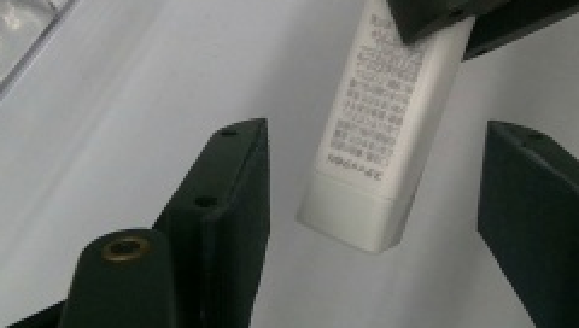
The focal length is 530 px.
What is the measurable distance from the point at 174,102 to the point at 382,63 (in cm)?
12.9

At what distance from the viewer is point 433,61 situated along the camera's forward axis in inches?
3.83

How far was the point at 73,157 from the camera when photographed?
20.4 cm

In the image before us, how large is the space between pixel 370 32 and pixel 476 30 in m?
0.032

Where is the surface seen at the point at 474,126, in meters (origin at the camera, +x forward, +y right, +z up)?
(0.206, 0.075, 0.015)

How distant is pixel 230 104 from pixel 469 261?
0.359 feet

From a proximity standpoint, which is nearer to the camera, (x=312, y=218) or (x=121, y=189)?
(x=312, y=218)

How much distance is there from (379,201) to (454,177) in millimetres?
104

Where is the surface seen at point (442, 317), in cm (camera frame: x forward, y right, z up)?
(17.7, 5.3, -5.3)

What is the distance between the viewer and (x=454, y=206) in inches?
7.57

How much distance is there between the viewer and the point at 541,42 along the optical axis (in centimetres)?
22.1

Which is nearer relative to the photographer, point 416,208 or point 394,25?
point 394,25

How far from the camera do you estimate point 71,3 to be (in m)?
0.234

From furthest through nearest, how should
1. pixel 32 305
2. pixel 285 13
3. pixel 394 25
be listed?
pixel 285 13
pixel 32 305
pixel 394 25

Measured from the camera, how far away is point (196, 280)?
0.213 feet

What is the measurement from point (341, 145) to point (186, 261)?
0.164 ft

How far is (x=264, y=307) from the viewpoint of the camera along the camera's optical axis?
180 millimetres

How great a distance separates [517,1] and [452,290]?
0.106 meters

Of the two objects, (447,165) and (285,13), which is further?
(285,13)

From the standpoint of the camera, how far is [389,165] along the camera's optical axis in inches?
4.01

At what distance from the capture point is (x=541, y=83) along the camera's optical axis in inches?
8.40

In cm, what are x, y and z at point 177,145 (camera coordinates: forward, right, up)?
(20.6, -4.2, 0.7)

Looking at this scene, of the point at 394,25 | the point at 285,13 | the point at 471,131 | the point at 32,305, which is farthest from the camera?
the point at 285,13
